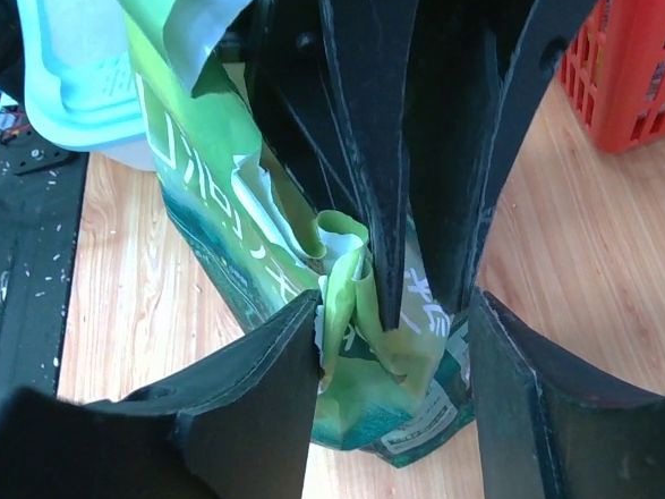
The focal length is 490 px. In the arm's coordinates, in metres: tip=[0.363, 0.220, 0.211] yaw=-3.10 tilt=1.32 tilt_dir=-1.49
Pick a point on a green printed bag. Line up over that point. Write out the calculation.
Green printed bag: pixel (382, 413)
Spot straight below the gripper: (373, 305)
Gap right in the picture ≈ -0.007 m
Gap up in the picture ≈ -0.026 m
Picture right, in the arm's axes = (cos(yaw), sin(yaw)) = (cos(-3.10), sin(-3.10)) = (-0.999, -0.042)
Picture up, in the arm's axes = (-sin(yaw), cos(yaw)) = (0.042, -0.999)
Move = gap right × picture right + gap up × picture up = -0.007 × (-0.999, -0.042) + (-0.026) × (0.042, -0.999) = (0.006, 0.026) m
New position = tip + move = (0.363, 0.220) + (0.006, 0.026) = (0.369, 0.246) m
Distance to move = √(0.006² + 0.026²) = 0.027 m
Lined up to begin with (within 0.02 m)? 0.027 ≥ 0.02, so no
